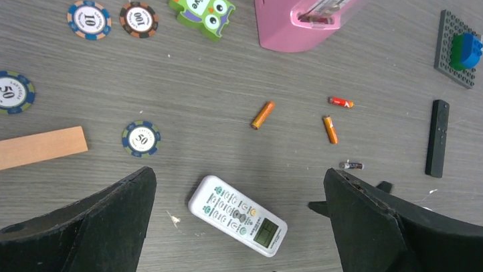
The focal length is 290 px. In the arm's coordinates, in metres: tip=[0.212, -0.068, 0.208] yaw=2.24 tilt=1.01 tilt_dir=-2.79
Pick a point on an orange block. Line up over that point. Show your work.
Orange block: pixel (34, 148)
Going straight down, the gripper lands at: (165, 164)
Error right in the image ≈ -0.121 m
Error up in the image ≈ 0.016 m
Image right, in the arm's axes = (cos(yaw), sin(yaw)) = (cos(2.24), sin(2.24)) = (-0.620, 0.784)
Image up, in the arm's axes = (-sin(yaw), cos(yaw)) = (-0.784, -0.620)
Move = error right · image right + error up · image up = -0.121 · (-0.620, 0.784) + 0.016 · (-0.784, -0.620) = (0.062, -0.105) m
Target = tip + move = (0.212, -0.068) + (0.062, -0.105) = (0.274, -0.173) m
Distance to move = √(0.062² + (-0.105)²) = 0.122 m
Lined up before moving (within 0.02 m)? 0.122 ≥ 0.02, so no
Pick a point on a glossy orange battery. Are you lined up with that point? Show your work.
Glossy orange battery: pixel (330, 127)
Going straight down, the gripper lands at: (165, 164)
Error right in the image ≈ 0.237 m
Error up in the image ≈ 0.053 m
Image right, in the arm's axes = (cos(yaw), sin(yaw)) = (cos(2.24), sin(2.24)) = (-0.620, 0.784)
Image up, in the arm's axes = (-sin(yaw), cos(yaw)) = (-0.784, -0.620)
Move = error right · image right + error up · image up = 0.237 · (-0.620, 0.784) + 0.053 · (-0.784, -0.620) = (-0.188, 0.153) m
Target = tip + move = (0.212, -0.068) + (-0.188, 0.153) = (0.024, 0.085) m
Distance to move = √((-0.188)² + 0.153²) = 0.242 m
Lined up (within 0.02 m)? 0.242 ≥ 0.02, so no
